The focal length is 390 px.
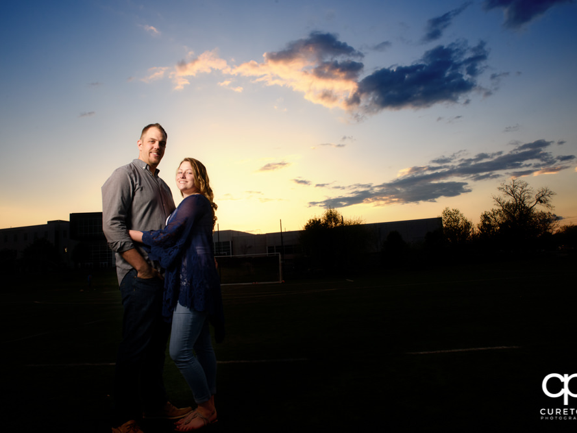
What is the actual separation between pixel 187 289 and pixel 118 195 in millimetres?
800

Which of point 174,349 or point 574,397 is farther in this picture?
point 574,397

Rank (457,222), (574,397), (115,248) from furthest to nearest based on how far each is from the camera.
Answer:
(457,222) → (574,397) → (115,248)

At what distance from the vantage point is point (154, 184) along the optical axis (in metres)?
2.82

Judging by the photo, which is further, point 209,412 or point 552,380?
point 552,380

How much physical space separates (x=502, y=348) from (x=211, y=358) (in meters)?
3.56

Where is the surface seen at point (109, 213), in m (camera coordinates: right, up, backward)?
(-1.21, 0.02, -2.56)

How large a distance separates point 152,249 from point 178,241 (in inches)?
8.1

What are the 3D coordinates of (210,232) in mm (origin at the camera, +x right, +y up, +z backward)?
(-550, -114, -2705)

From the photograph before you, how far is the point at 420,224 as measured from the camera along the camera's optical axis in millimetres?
69293

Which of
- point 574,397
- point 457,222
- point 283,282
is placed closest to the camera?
point 574,397

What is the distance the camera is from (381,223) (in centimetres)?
7106

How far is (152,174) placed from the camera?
2.88m

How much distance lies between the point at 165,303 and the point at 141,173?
0.94m

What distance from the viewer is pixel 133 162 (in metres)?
2.80

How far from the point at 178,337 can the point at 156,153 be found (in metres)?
1.33

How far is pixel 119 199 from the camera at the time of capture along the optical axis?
2589mm

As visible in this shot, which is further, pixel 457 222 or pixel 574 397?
pixel 457 222

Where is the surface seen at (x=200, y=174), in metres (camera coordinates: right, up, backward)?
(-0.63, 0.30, -2.73)

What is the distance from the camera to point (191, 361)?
8.29ft

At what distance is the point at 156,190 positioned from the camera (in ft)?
9.21

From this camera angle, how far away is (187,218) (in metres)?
2.52

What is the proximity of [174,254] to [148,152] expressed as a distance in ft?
2.81
